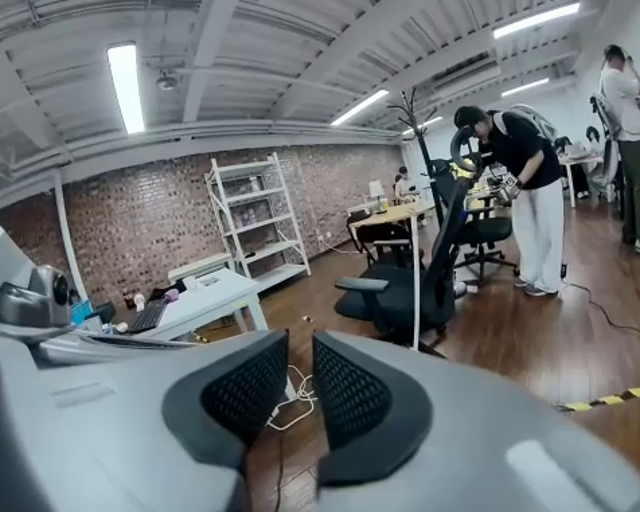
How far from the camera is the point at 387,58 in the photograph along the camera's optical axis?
228.8cm

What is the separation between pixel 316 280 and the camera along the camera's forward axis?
2.984m

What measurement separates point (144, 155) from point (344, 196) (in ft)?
12.964

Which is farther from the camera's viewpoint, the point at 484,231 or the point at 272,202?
the point at 272,202

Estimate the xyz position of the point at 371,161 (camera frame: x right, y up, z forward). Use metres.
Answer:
(1.468, 2.574, 5.184)

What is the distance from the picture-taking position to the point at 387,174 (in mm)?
5584

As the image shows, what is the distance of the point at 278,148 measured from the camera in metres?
3.519

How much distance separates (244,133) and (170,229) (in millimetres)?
1993

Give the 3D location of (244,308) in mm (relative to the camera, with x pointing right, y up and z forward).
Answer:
(-998, -714, 2583)

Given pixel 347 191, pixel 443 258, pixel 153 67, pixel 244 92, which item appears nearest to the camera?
pixel 443 258

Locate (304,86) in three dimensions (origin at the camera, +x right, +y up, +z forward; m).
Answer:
(-0.192, 2.438, 2.340)

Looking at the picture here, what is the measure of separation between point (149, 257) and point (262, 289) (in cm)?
166.6

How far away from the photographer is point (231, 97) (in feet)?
7.591

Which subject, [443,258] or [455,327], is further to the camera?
[455,327]

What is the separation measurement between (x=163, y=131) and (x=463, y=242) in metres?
3.731

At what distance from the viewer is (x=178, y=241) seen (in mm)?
2523

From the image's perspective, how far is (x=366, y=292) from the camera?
2.791 feet

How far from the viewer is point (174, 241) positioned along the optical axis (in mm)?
2489

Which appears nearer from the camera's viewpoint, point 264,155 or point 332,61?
point 332,61

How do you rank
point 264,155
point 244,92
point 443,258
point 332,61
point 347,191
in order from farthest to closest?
point 347,191 → point 264,155 → point 244,92 → point 332,61 → point 443,258

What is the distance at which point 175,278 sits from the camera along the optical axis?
2.073 m

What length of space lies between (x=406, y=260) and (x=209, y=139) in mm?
3273

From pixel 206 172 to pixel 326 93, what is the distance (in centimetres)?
255.4
